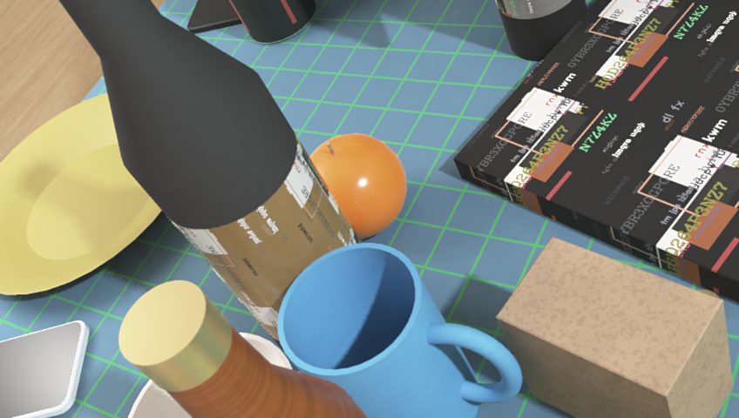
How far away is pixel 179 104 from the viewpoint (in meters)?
0.36

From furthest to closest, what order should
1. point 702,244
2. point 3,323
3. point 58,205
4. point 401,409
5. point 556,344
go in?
point 58,205, point 3,323, point 702,244, point 401,409, point 556,344

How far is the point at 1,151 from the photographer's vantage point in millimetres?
2132

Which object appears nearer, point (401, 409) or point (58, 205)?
point (401, 409)

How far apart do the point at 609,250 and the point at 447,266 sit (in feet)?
0.32

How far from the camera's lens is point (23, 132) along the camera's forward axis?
84.59 inches

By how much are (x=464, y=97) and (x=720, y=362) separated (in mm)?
292

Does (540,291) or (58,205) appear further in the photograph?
(58,205)

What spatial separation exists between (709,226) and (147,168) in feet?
0.96

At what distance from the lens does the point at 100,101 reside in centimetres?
75.4

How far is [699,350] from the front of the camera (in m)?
0.36

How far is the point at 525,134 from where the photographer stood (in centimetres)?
54.5

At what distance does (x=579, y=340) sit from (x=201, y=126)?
0.19 meters

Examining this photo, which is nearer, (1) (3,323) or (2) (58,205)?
(1) (3,323)

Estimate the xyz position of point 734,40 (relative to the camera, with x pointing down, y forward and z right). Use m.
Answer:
(-0.105, 0.531, 0.227)

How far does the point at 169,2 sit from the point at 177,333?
68.0 cm

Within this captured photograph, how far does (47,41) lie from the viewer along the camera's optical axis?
241.3cm

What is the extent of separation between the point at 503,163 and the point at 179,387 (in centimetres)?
32.2

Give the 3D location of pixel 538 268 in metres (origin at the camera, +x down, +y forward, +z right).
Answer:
(0.028, 0.405, 0.081)

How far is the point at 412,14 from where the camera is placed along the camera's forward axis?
0.71m

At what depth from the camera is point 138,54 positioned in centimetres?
35.3

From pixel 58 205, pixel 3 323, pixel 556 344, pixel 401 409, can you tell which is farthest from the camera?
pixel 58 205

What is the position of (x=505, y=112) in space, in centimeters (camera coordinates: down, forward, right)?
(-6.4, 56.3, 9.0)
